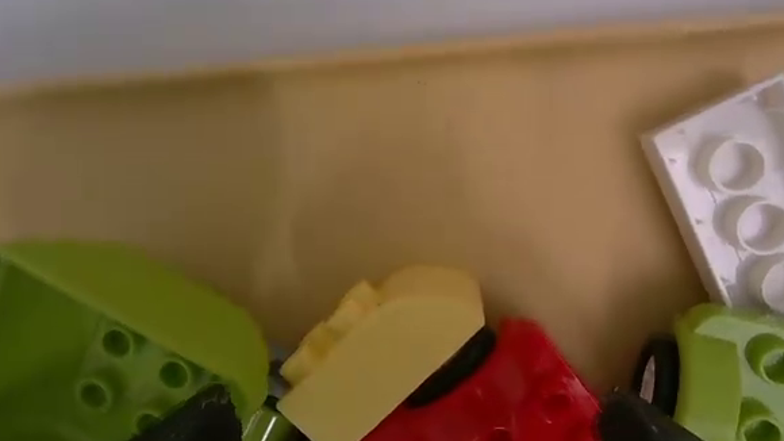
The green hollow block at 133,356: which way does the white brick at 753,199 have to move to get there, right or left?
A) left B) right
A
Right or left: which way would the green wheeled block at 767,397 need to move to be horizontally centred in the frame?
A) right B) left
B
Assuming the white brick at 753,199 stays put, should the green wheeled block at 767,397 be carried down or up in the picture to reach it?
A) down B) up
B
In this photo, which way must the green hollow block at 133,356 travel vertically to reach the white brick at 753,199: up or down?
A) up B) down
A
